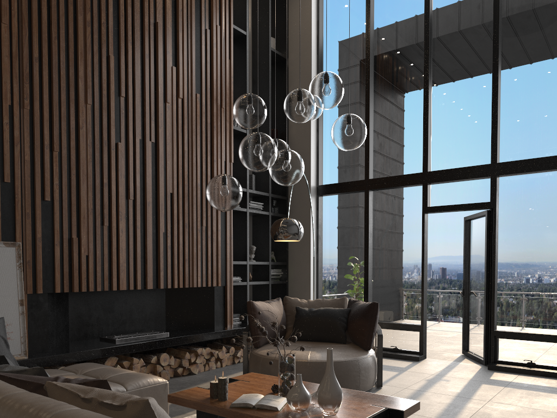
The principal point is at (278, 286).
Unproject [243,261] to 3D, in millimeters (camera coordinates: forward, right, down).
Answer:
(6707, -487, -353)

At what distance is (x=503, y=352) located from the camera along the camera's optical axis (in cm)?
590

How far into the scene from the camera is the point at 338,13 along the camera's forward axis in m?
7.19

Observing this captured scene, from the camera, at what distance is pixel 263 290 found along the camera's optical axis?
7.25 metres

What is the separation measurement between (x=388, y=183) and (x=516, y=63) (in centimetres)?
205

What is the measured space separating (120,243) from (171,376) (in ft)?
5.16

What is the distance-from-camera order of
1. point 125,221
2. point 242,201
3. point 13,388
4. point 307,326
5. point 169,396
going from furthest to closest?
point 242,201 > point 307,326 > point 125,221 > point 169,396 > point 13,388

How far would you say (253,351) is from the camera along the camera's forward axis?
194 inches

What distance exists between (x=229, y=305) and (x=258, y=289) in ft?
3.62

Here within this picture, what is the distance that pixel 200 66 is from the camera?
5772 millimetres

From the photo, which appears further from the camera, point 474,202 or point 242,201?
point 242,201

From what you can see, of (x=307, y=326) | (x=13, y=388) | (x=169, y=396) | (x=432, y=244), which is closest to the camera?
(x=13, y=388)

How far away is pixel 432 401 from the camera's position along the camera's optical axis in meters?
4.41

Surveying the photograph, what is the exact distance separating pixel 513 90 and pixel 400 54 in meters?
1.66

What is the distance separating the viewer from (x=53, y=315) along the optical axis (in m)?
4.52

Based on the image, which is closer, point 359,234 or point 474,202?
point 474,202

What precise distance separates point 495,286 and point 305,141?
3.46 meters

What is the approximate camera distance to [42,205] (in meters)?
4.29

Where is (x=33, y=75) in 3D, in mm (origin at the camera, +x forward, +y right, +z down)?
(4180, -2147, -1853)

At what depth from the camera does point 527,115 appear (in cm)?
569

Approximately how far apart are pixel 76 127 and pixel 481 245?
5.00 m

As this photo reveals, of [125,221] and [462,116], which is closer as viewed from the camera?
[125,221]

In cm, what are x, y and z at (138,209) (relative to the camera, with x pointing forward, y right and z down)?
(508, -149, -82)
